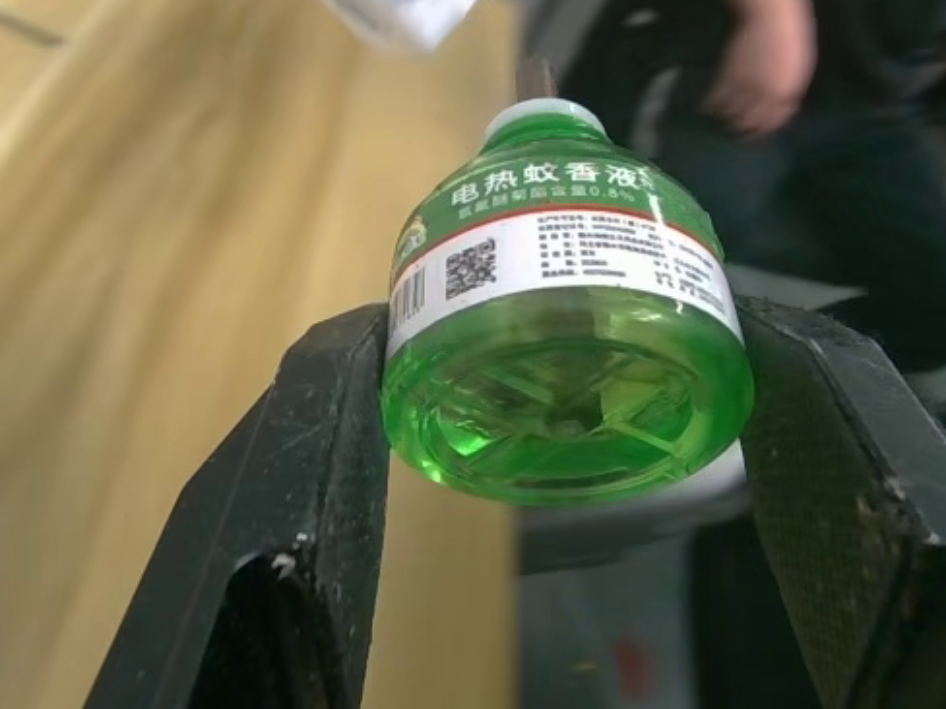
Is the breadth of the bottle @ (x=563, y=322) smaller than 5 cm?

yes

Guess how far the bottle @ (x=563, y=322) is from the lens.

7.6 cm

